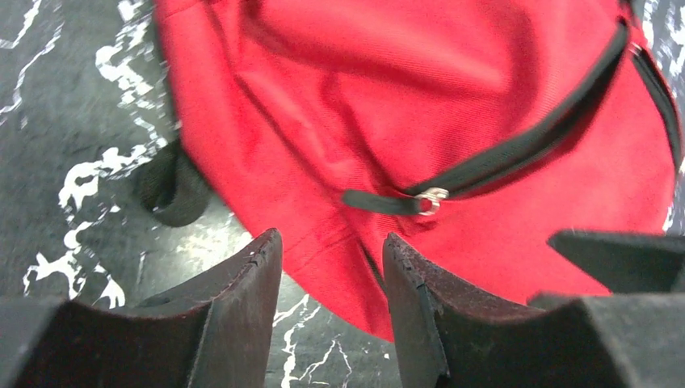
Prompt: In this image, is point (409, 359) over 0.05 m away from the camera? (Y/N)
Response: Y

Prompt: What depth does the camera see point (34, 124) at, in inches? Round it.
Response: 7 in

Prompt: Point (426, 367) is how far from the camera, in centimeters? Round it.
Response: 8 cm

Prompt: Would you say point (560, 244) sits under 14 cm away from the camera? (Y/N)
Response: N

